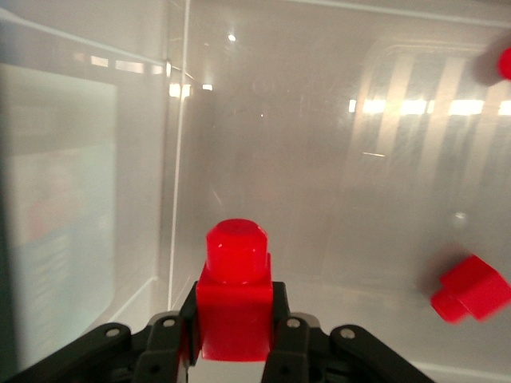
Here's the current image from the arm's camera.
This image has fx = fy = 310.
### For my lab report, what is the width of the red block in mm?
31

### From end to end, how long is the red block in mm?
59

